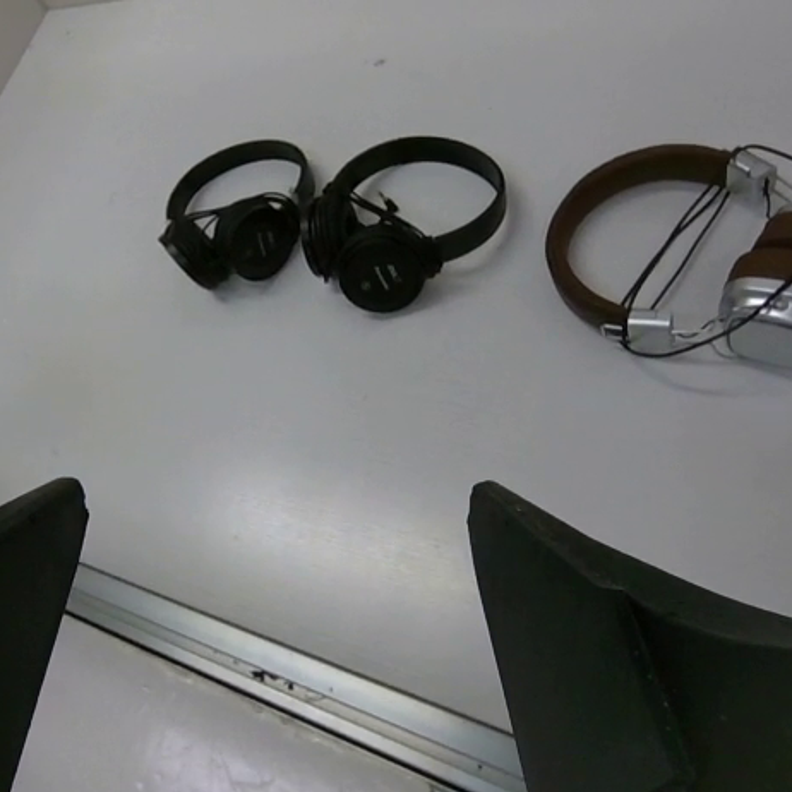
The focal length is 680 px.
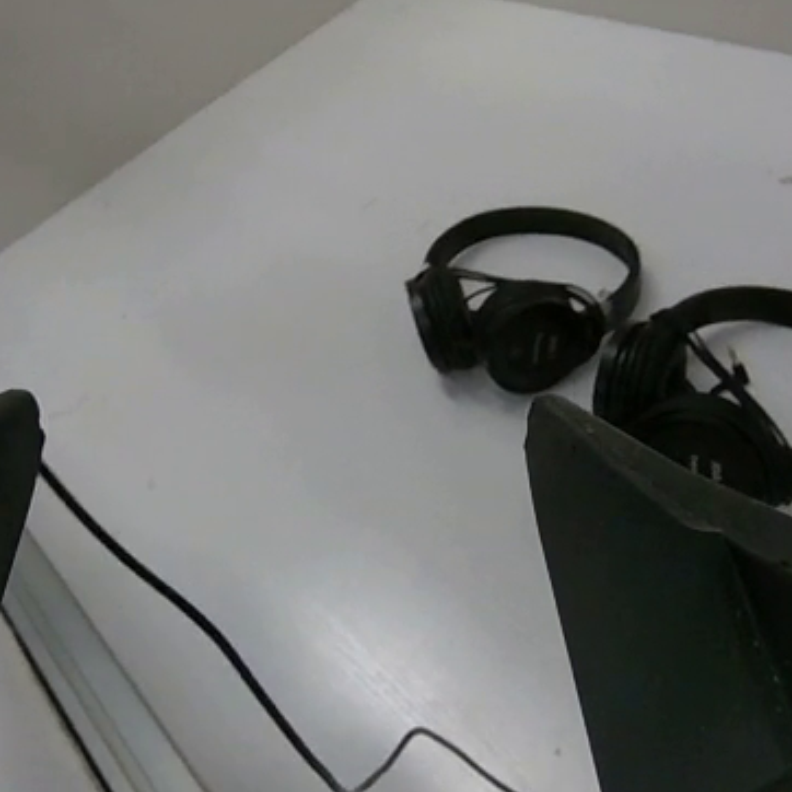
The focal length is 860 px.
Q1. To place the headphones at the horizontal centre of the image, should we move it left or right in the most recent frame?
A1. left

